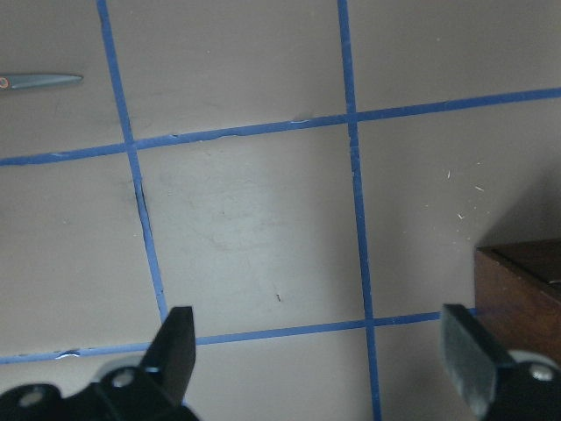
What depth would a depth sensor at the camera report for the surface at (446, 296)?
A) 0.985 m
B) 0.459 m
B
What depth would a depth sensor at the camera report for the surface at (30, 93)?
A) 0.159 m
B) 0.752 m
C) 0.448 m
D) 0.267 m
C
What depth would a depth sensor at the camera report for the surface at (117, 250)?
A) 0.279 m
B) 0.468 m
B
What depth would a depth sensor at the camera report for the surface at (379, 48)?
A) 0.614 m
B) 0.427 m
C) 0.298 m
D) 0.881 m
B
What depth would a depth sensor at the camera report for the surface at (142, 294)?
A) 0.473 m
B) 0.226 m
A
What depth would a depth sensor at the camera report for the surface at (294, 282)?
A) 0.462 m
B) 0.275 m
A
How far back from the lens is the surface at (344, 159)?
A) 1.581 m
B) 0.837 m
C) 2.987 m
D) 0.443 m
D
